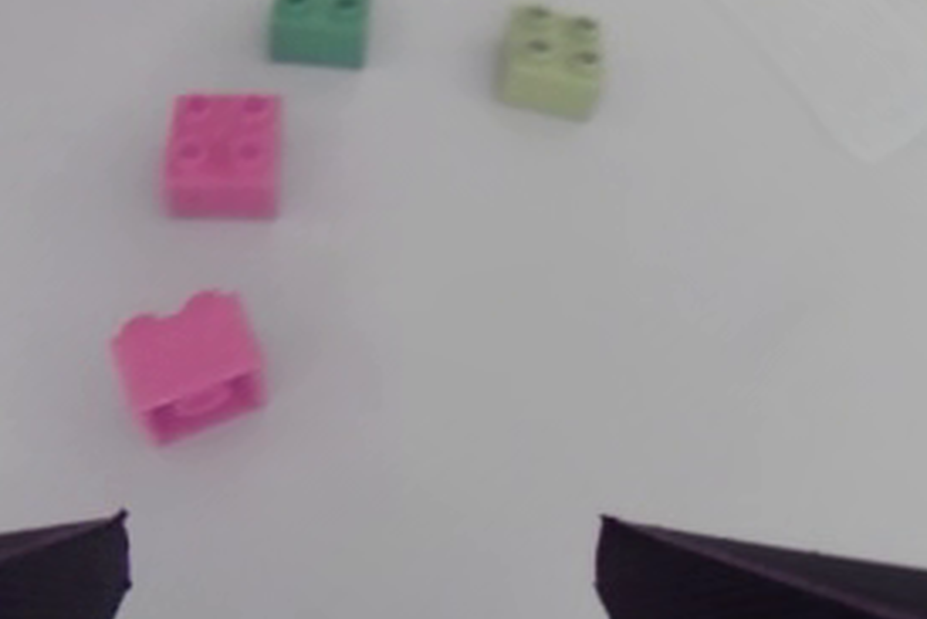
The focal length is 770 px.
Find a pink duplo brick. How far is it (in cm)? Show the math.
Location: (187, 356)
Edge pixels: (123, 390), (256, 340)
Size in pixels = √((256 − 123)² + (390 − 340)²) = 142 px
Actual size ≈ 3.3 cm
Depth = focal length × actual size ÷ size in pixels = 770 × 3.3 ÷ 142 = 17.9 cm
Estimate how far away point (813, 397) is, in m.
0.215
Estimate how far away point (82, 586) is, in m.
0.087
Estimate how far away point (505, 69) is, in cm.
23.2
